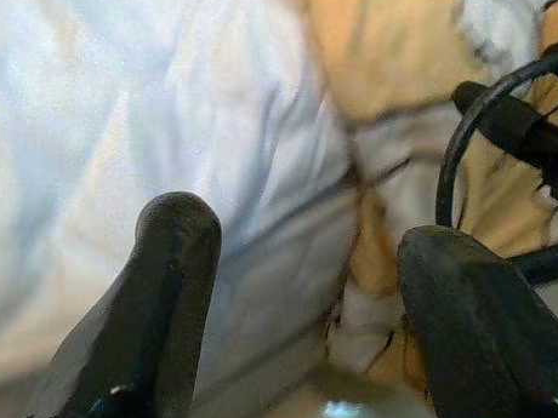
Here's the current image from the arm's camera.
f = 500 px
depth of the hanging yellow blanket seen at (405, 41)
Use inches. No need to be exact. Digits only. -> 13
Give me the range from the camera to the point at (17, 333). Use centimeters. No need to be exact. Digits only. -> 22
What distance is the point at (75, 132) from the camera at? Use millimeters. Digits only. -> 244
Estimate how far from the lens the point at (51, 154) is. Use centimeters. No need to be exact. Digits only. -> 24
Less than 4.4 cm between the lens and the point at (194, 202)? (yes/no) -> no
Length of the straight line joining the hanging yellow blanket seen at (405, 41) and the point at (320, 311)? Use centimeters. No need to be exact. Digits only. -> 27
